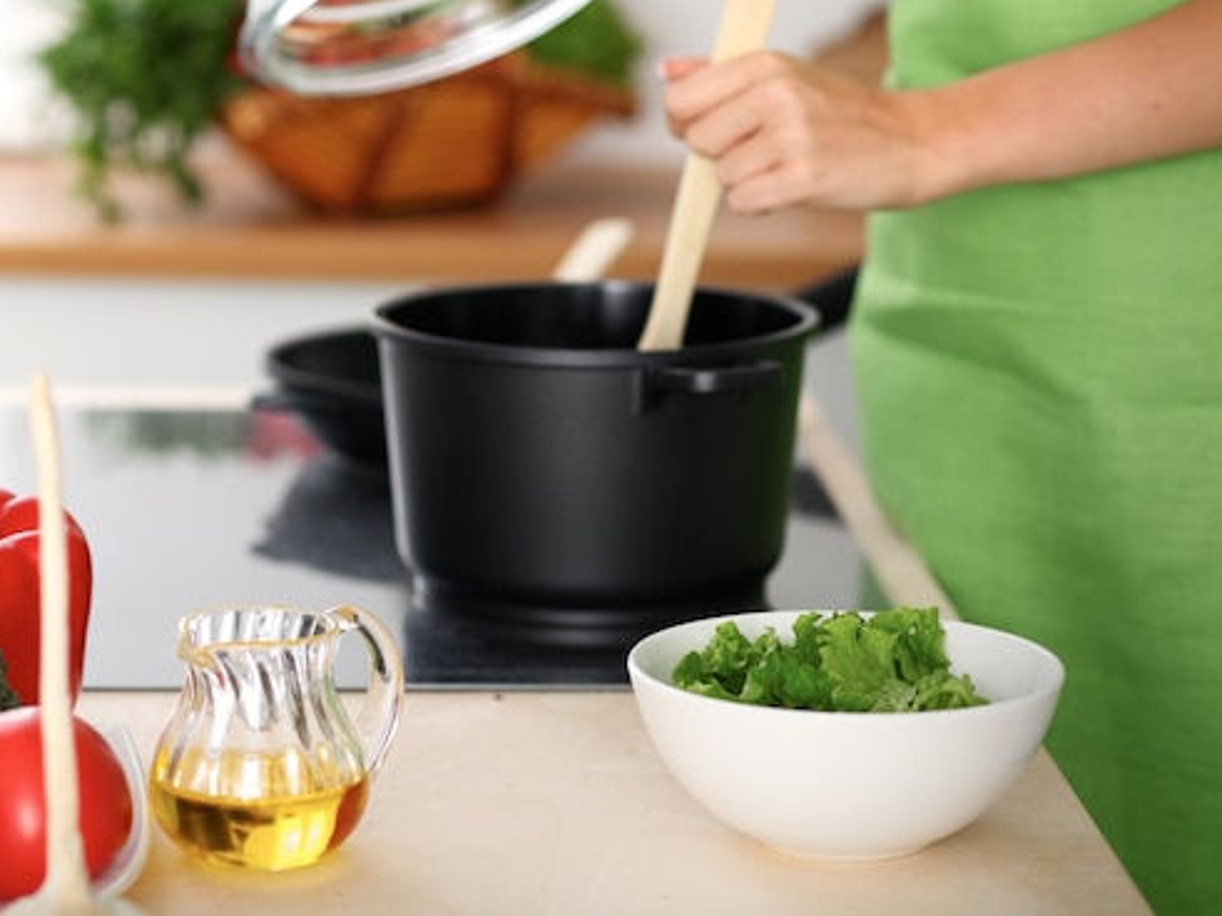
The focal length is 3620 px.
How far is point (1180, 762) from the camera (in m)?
1.81
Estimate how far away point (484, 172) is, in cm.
278.6
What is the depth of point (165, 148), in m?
2.81
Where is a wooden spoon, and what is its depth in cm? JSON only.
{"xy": [698, 168], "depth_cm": 164.2}
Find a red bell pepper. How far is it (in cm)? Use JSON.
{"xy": [6, 571], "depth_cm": 140.6}
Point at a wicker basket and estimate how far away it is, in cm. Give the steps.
Pixel: (419, 135)
Endpoints: (240, 145), (633, 110)
Size in pixels = √((633 - 240)² + (145 - 110)²) = 395 px
Real size ≈ 29.9 cm
Depth = focal length · real size / size in pixels = 3620 · 29.9 / 395 = 274.0 cm
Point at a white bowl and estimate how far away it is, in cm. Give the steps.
Pixel: (847, 750)
Endpoints: (658, 750), (1041, 740)
Size in pixels = √((1041 - 658)² + (750 - 740)²) = 383 px
Real size ≈ 14.1 cm
Depth = focal length · real size / size in pixels = 3620 · 14.1 / 383 = 133.3 cm
